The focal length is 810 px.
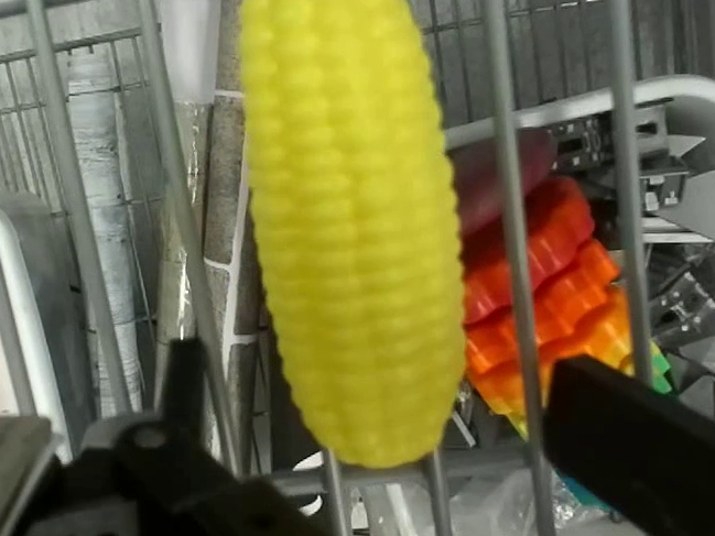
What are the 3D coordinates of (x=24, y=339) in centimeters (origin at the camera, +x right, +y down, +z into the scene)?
(-24.6, 5.3, 57.2)

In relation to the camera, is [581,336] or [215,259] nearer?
[581,336]

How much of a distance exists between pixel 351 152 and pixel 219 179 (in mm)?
583

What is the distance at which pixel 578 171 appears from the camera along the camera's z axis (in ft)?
2.038

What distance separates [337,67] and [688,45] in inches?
28.29

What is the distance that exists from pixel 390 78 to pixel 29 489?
0.078m

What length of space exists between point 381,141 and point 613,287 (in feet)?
1.495

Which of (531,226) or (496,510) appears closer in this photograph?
(531,226)

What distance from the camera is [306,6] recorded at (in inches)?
4.82

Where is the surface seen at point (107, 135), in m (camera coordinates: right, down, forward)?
(-0.220, -0.117, 0.695)

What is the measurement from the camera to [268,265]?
137mm

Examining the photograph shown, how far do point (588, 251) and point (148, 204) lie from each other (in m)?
0.378

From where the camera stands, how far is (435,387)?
0.139 metres

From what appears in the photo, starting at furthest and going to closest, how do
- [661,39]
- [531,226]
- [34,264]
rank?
[661,39] → [34,264] → [531,226]

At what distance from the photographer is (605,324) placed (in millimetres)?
525

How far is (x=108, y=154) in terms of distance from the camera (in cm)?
69.5

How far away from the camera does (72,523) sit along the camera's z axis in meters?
0.105

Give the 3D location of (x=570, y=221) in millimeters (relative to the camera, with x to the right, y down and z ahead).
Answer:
(131, -29, 532)

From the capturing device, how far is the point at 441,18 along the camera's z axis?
832mm

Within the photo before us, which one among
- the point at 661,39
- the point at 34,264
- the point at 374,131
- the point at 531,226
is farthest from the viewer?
the point at 661,39

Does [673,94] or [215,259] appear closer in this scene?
[673,94]

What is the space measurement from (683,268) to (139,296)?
447 mm

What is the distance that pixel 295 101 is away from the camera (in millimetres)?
124
